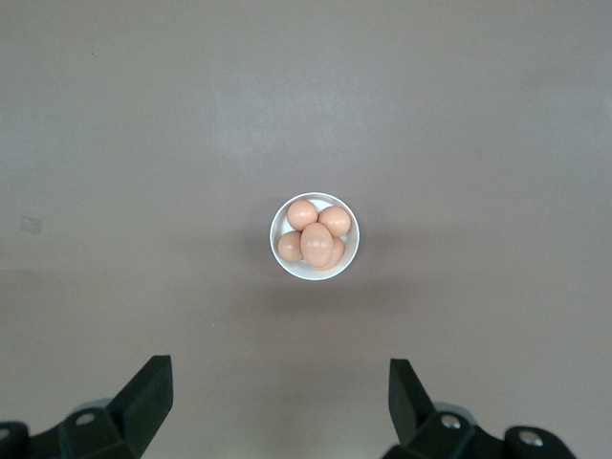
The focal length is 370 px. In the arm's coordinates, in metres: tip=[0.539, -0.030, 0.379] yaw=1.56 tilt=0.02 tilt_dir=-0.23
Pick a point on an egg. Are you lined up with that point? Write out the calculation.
Egg: pixel (316, 244)
Spot straight below the gripper: (299, 241)
Gap right in the picture ≈ 0.022 m
Gap up in the picture ≈ -0.002 m
Picture right, in the arm's axes = (cos(yaw), sin(yaw)) = (cos(1.56), sin(1.56)) = (0.011, 1.000)
Picture up, in the arm's axes = (-sin(yaw), cos(yaw)) = (-1.000, 0.011)
Move = gap right × picture right + gap up × picture up = 0.022 × (0.011, 1.000) + (-0.002) × (-1.000, 0.011) = (0.002, 0.022) m
New position = tip + move = (0.539, -0.030) + (0.002, 0.022) = (0.541, -0.008) m
Length of the move = √(0.002² + 0.022²) = 0.022 m
Lined up (within 0.02 m)? 0.022 ≥ 0.02, so no
